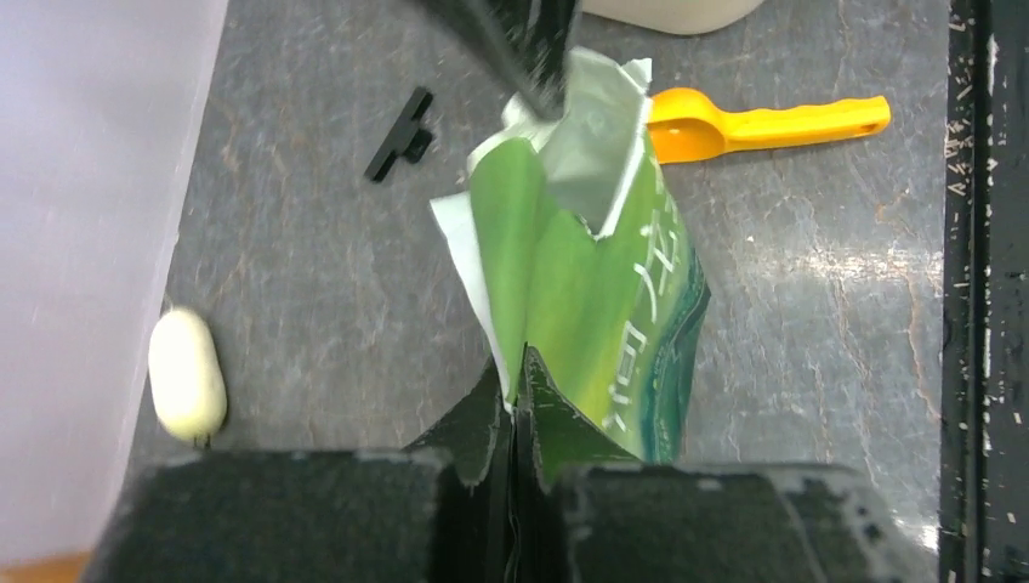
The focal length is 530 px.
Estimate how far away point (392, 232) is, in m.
0.489
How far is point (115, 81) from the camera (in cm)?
51.5
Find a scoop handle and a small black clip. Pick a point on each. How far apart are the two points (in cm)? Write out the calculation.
Scoop handle: pixel (852, 118), depth ~ 36.5 cm
Small black clip: pixel (409, 139), depth ~ 48.1 cm
Gap in the image plane ~ 33.6 cm
Depth gap = 48.1 - 36.5 = 11.6 cm
Total distance = sqrt(gap in the image plane**2 + depth gap**2) = sqrt(33.6**2 + 11.6**2) = 35.5 cm
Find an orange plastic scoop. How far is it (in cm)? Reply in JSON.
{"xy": [698, 132], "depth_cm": 38.1}
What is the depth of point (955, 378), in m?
0.344
